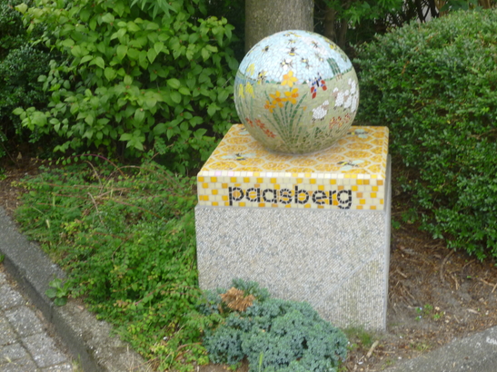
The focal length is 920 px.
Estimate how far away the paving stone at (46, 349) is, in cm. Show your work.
Endpoints: (37, 333), (66, 370)
True span ≈ 15.5 cm
Span in pixels = √((66 − 37)² + (370 − 333)²) = 47 px
Distance from the camera = focal length × true span / span in pixels = 920 × 15.5 / 47 = 303.4 cm
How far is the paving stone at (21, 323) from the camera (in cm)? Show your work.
Endpoints: (15, 308), (30, 335)
True span ≈ 10.9 cm
Span in pixels = √((30 − 15)² + (335 − 308)²) = 31 px
Distance from the camera = focal length × true span / span in pixels = 920 × 10.9 / 31 = 323.5 cm
